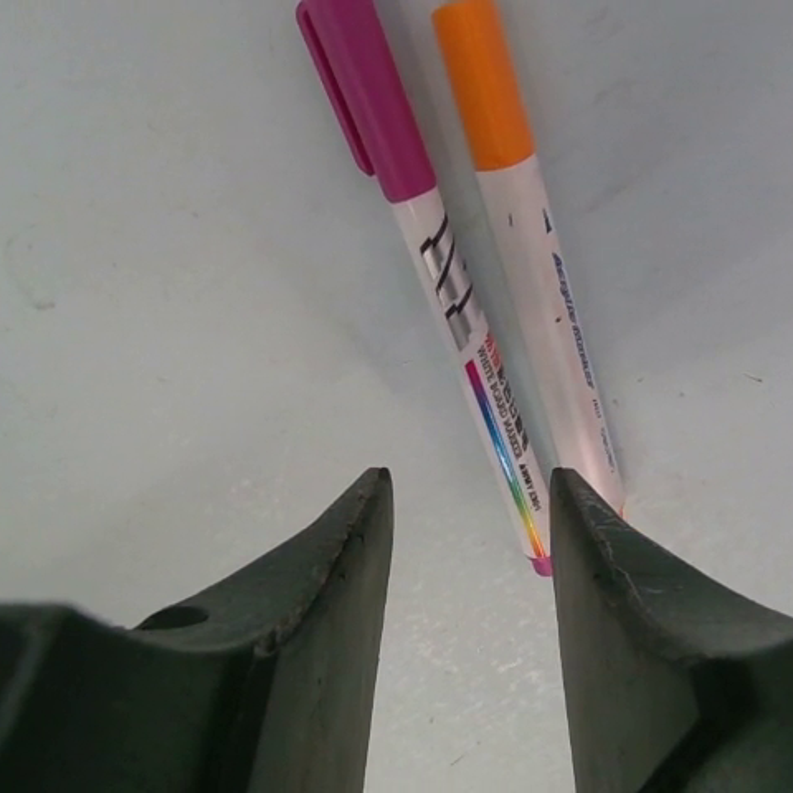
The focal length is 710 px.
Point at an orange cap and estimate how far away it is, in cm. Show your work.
Location: (504, 152)
Edge pixels: (453, 91), (514, 75)
Apparent size = sqrt((514 - 453)^2 + (91 - 75)^2) = 63 px
Actual size: about 1.2 cm
Distance from the camera = focal length * actual size / apparent size = 710 * 1.2 / 63 = 13.5 cm
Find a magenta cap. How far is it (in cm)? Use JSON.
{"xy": [344, 33], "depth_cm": 12.6}
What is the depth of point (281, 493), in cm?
17.5
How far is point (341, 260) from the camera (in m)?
0.15
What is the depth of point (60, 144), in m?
0.14
